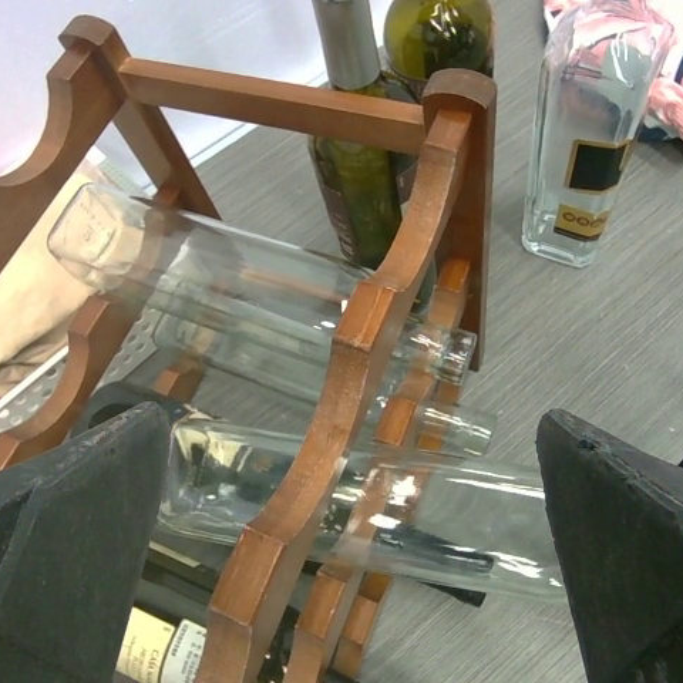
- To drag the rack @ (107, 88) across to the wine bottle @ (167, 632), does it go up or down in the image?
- Down
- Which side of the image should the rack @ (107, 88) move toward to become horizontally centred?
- Right
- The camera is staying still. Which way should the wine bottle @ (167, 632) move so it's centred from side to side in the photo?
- Right
